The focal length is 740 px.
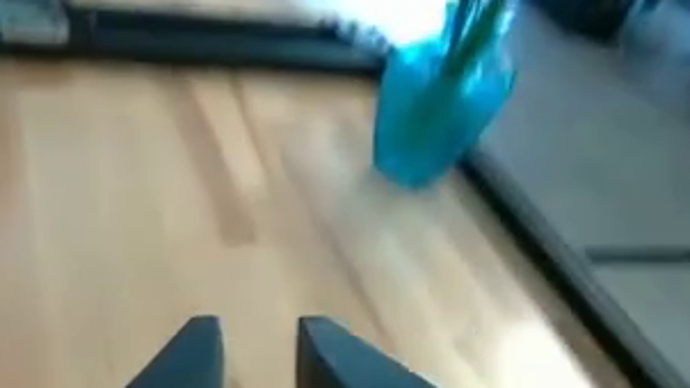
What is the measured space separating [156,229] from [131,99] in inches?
5.78

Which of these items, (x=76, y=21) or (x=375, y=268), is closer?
(x=375, y=268)

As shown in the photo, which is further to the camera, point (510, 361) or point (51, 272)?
point (510, 361)

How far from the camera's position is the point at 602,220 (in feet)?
7.685

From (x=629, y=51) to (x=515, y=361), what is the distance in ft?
11.199

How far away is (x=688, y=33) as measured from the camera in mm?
3685

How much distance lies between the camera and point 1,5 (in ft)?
1.709

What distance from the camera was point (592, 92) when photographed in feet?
10.221

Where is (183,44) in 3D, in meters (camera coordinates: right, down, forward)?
(-0.130, -0.120, 0.591)

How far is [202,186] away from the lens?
0.479 metres

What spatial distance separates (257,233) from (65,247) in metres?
0.118

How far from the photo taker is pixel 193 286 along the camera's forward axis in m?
0.403

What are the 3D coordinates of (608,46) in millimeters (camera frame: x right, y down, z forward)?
(1130, -642, 3567)

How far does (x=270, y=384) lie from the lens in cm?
36.7

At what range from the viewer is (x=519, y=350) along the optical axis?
448 mm

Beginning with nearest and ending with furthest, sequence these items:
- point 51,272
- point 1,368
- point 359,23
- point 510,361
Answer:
point 1,368 < point 51,272 < point 510,361 < point 359,23

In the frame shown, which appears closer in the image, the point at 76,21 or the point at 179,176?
the point at 179,176

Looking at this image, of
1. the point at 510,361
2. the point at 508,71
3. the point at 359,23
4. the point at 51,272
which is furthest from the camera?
the point at 359,23

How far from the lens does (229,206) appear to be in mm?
470

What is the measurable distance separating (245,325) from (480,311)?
0.151m

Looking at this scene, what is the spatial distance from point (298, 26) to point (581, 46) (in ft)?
9.927

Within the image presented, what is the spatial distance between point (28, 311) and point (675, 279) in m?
2.130

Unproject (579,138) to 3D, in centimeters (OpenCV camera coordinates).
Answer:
(77.8, -18.7, 274.2)
